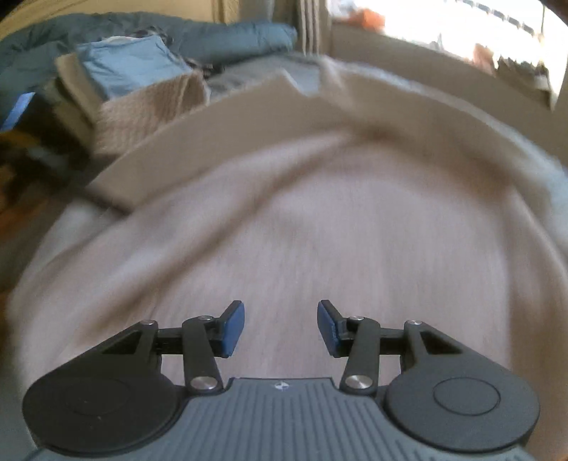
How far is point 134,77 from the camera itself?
380 millimetres

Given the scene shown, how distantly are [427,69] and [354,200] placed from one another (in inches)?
55.51

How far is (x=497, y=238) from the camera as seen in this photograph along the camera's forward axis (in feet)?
0.74

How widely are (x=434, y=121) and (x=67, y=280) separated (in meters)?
0.49

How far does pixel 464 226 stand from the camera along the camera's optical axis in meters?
0.25

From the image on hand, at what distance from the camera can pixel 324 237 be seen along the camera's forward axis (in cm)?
24.2

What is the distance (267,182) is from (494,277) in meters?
0.26

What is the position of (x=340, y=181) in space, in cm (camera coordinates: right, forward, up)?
(6.0, 28.8, 7.2)

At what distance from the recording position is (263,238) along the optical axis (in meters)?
0.24

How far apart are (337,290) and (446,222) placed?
15.4 cm

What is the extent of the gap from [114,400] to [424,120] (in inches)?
15.98

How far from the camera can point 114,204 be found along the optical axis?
27.0cm

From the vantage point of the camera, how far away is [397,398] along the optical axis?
52 mm

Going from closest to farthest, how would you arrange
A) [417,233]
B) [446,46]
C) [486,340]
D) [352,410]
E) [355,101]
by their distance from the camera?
[352,410] < [486,340] < [417,233] < [355,101] < [446,46]

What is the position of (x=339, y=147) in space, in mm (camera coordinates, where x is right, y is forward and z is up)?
(67, 317, 125)

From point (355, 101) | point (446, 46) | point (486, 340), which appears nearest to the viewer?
point (486, 340)

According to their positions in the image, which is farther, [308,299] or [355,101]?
[355,101]

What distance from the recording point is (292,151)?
0.30m

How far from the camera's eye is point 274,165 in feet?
0.93

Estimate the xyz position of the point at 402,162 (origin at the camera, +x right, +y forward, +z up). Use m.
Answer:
(0.150, 0.309, 0.108)

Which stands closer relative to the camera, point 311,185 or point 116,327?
point 116,327

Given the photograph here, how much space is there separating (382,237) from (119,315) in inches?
9.98
